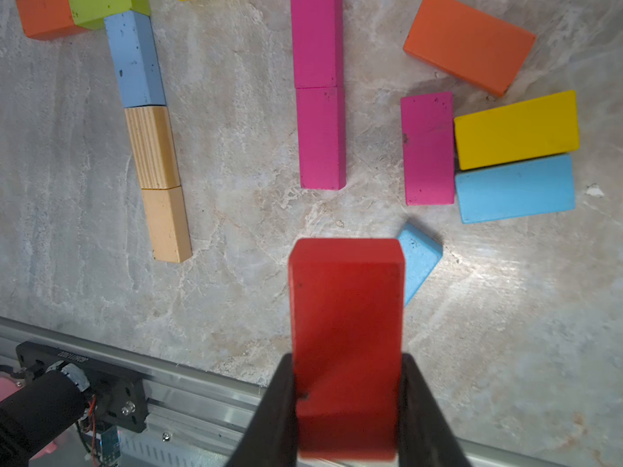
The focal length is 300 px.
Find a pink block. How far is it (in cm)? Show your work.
Location: (426, 110)
Edges: (403, 149), (453, 148)
Span in pixels = sqrt((453 - 403)^2 + (149 - 148)^2) = 50 px
Real span: about 2.9 cm
Distance from the camera = focal length * real span / span in pixels = 300 * 2.9 / 50 = 17.4 cm
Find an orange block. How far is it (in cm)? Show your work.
Location: (473, 45)
Edges: (415, 18), (520, 67)
Span in pixels = sqrt((520 - 415)^2 + (67 - 18)^2) = 116 px
Real span: about 6.1 cm
Distance from the camera = focal length * real span / span in pixels = 300 * 6.1 / 116 = 15.8 cm
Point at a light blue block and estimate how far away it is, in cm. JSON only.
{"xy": [423, 251], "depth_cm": 19.1}
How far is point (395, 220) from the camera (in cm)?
20.7
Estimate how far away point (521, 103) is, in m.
0.160
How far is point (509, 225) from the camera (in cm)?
18.8
